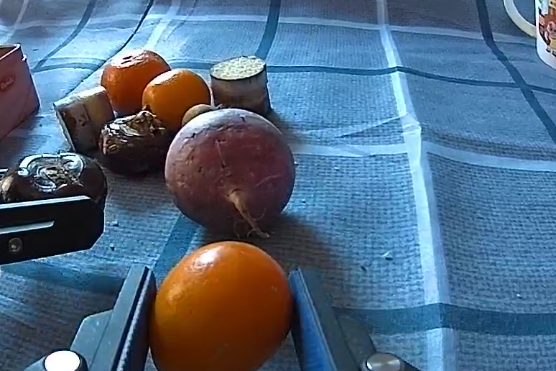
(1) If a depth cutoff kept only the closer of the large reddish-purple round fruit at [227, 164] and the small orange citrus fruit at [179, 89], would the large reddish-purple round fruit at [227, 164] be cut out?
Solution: no
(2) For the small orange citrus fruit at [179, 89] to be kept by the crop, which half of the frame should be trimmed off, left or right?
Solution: right
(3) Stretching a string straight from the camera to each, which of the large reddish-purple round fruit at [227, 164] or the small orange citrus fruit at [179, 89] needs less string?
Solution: the large reddish-purple round fruit
